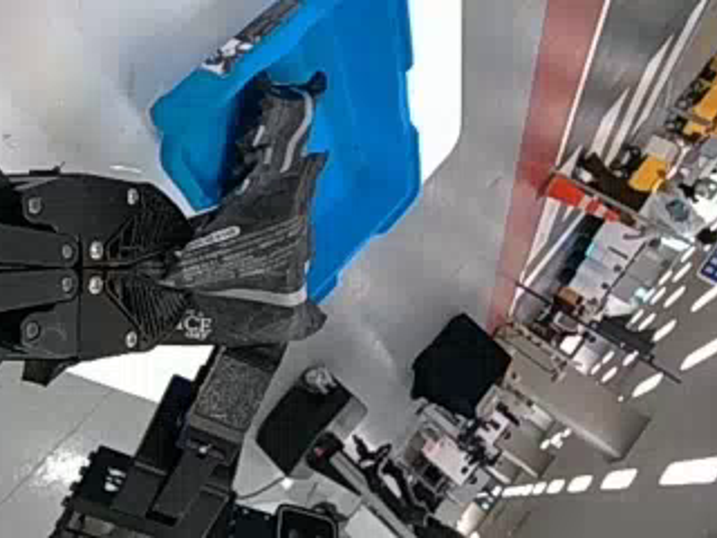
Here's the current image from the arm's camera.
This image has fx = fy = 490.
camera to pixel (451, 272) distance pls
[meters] around 4.02 m
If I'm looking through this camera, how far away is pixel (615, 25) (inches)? around 143 in
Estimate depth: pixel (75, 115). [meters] around 0.31 m
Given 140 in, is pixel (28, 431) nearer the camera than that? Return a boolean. true
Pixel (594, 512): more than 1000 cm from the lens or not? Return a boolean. false
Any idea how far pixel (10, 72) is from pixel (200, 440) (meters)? around 0.24 m
